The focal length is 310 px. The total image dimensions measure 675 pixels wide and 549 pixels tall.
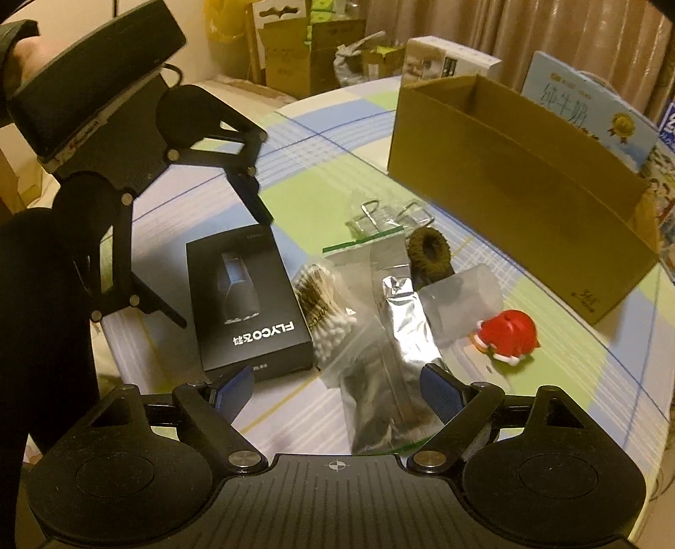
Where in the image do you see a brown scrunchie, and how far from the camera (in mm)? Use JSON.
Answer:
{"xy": [428, 254], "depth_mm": 289}

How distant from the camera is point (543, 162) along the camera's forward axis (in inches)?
9.16

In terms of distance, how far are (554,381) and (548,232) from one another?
6.01 inches

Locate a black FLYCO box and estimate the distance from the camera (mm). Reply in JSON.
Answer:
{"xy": [249, 304], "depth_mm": 227}

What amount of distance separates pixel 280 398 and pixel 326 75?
130.6cm

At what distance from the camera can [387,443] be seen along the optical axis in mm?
196

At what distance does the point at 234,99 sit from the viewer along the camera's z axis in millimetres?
1165

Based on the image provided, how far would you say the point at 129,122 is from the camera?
0.135 metres

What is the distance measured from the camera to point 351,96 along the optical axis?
55.6 centimetres

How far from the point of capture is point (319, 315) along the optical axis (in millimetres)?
235

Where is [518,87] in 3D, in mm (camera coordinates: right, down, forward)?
(862, -975, 1085)

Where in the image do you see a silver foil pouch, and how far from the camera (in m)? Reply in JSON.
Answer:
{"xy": [405, 313], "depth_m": 0.217}

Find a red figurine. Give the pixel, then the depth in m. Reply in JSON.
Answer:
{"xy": [511, 334], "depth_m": 0.217}

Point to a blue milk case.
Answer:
[591,110]

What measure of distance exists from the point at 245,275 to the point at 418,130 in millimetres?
253

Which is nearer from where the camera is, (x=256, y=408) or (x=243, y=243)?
(x=256, y=408)

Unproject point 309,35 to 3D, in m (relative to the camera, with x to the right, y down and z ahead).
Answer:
(-0.105, -0.971, 0.903)

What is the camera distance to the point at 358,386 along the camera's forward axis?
0.707ft

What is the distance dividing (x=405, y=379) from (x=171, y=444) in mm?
165

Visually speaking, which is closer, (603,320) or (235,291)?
(235,291)

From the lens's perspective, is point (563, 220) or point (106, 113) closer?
point (106, 113)

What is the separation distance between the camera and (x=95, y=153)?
0.416 ft

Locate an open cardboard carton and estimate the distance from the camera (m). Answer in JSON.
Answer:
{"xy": [527, 190], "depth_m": 0.265}
